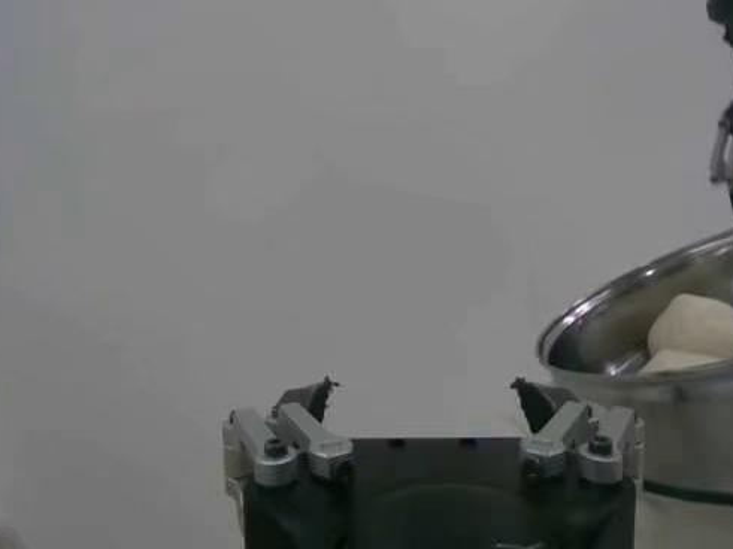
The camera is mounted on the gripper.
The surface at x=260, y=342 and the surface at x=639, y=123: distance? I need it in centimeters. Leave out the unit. 53.3
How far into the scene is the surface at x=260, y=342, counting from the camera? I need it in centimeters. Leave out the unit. 59.7
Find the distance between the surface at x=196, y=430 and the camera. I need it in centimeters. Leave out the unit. 60.4
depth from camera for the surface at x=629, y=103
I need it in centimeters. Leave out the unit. 57.7
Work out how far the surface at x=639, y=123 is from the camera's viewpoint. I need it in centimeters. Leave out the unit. 57.8
